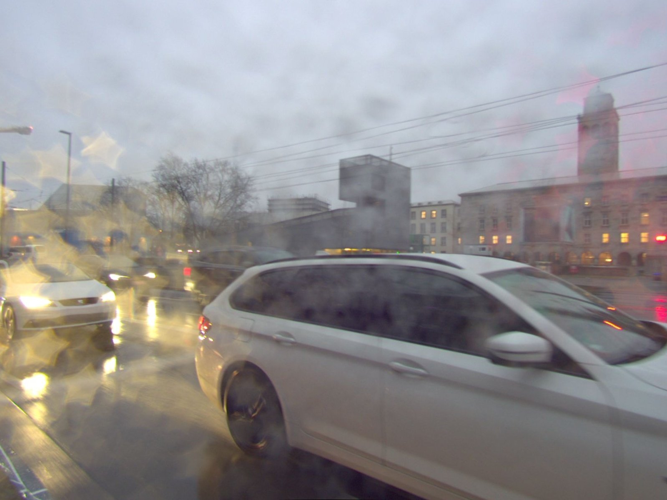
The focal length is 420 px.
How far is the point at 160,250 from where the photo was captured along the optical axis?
55.8 metres

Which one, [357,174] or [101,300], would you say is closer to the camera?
[101,300]

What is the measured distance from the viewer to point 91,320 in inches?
324

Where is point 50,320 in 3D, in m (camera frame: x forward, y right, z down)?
(7.80, -5.29, 1.28)

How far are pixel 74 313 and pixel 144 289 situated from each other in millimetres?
7517

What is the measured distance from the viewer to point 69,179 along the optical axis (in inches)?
1008

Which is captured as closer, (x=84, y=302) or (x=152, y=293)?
(x=84, y=302)

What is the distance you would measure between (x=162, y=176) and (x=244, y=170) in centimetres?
6063

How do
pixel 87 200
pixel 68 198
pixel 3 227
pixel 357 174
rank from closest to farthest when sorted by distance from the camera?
pixel 68 198 → pixel 3 227 → pixel 357 174 → pixel 87 200

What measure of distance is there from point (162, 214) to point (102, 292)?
69051 mm

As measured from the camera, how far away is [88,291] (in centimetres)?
840

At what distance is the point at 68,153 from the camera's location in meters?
25.5

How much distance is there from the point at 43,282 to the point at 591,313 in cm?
935

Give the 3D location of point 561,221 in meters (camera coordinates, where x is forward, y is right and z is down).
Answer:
(54.62, 30.07, -3.62)

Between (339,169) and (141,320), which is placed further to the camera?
(339,169)

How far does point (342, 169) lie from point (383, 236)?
31.1 feet

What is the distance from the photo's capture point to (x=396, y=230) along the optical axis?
53.3m

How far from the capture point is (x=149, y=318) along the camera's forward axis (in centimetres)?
1513

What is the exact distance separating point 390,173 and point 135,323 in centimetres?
4192

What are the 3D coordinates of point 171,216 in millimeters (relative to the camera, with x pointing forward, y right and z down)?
(71289, -27692, -5681)

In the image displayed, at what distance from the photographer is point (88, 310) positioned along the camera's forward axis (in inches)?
324

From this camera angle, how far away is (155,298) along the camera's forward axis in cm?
1510

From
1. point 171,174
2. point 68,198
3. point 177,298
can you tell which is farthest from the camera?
point 171,174
